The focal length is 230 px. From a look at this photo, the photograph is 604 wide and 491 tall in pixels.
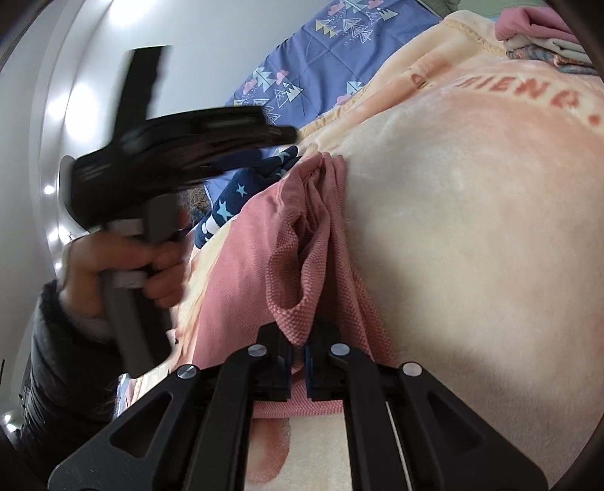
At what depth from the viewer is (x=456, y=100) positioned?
0.452ft

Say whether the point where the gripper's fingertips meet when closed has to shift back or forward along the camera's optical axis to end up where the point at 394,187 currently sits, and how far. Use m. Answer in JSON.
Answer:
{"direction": "forward", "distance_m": 0.022}

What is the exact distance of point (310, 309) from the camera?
0.320 ft

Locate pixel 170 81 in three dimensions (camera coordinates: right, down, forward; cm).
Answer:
(-79.2, -101.1, 98.7)

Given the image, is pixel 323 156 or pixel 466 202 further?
pixel 323 156

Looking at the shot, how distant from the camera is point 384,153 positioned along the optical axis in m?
0.187

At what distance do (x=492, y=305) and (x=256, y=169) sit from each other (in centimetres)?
44.7

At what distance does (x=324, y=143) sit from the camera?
0.456 metres

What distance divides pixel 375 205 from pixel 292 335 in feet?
0.358

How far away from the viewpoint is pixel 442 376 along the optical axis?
0.068m

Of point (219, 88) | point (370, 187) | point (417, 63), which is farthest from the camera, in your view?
point (219, 88)

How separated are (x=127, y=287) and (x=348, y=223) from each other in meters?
0.156

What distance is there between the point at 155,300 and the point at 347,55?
41.84 inches

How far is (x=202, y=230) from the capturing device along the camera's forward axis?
610mm

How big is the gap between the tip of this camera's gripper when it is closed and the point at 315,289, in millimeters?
28

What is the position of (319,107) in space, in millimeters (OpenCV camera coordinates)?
(85, -582, 852)

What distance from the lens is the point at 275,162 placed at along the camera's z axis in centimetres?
48.6

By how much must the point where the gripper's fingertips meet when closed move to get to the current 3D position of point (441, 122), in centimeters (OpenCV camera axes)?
(11.4, -13.6, 1.3)

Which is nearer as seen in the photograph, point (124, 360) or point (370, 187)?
point (124, 360)

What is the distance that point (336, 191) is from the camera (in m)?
0.192

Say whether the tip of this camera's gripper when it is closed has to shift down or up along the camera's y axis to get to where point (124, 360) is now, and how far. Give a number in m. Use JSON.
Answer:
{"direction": "down", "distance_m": 0.033}

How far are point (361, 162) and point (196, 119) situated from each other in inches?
6.25

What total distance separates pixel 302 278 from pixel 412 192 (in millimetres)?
89

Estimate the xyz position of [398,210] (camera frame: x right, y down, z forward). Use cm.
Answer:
(6.3, -2.2, 13.7)

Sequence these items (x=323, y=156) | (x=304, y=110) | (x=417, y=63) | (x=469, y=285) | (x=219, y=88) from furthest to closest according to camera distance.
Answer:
1. (x=219, y=88)
2. (x=304, y=110)
3. (x=417, y=63)
4. (x=323, y=156)
5. (x=469, y=285)

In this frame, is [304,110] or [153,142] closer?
[153,142]

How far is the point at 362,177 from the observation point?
0.626 ft
